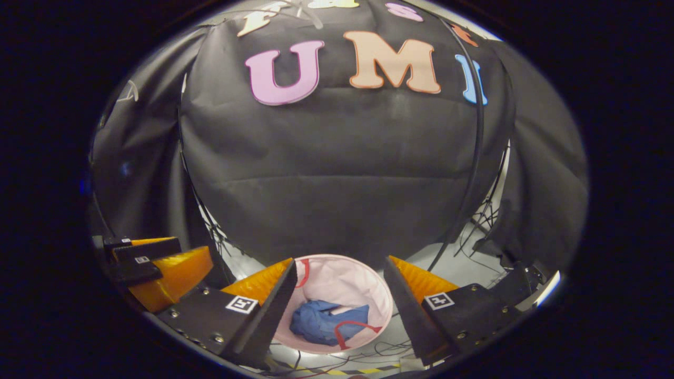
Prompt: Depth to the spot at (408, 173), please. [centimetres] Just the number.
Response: 57.2

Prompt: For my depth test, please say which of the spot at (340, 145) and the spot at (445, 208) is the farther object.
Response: spot at (445, 208)

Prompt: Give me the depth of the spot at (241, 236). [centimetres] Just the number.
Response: 68.7

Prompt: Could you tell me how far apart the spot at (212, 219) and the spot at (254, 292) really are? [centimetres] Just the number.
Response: 84.2

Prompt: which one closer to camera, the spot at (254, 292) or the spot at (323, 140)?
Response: spot at (254, 292)

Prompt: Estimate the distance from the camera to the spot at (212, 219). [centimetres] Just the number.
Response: 68.1

